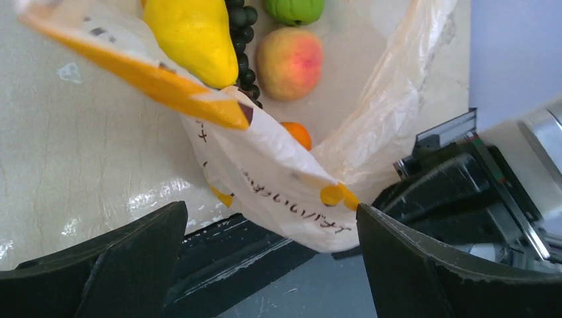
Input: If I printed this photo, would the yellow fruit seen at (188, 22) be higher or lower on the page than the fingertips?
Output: Higher.
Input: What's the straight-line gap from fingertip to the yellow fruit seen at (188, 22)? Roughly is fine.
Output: 156 mm.
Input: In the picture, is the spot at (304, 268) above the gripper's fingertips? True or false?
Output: False.
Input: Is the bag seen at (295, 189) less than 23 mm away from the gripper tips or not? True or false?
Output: False.
